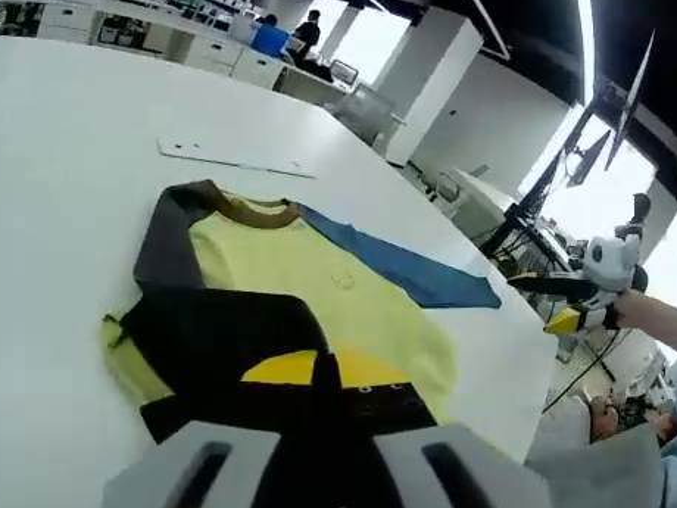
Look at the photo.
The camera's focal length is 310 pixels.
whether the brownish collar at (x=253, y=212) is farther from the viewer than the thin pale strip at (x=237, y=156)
no
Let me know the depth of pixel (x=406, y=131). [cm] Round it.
425cm
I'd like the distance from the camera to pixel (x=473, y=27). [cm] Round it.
329cm
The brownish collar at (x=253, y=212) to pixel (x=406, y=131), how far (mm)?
4408mm
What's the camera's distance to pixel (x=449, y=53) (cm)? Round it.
349cm
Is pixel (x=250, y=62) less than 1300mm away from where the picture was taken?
no
